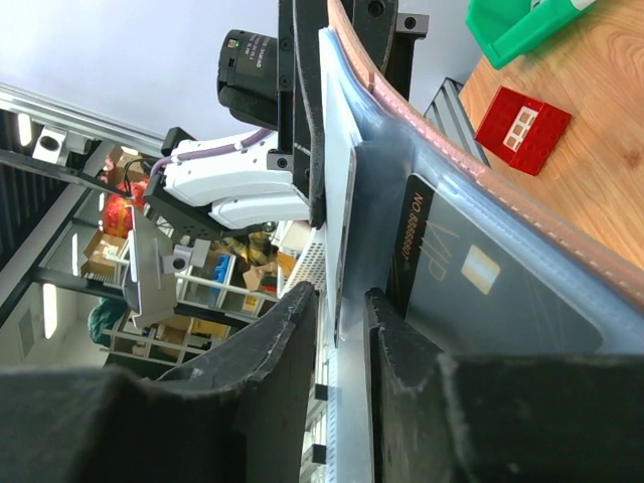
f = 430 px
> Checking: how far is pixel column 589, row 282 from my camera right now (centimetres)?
About 7.1 centimetres.
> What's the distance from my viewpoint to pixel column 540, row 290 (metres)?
About 0.080 metres from the camera.
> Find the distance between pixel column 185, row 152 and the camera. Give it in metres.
0.480 metres from the camera.
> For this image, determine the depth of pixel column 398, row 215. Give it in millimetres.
About 122 millimetres from the camera.
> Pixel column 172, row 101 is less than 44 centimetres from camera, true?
no
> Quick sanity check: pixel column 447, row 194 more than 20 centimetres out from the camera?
no
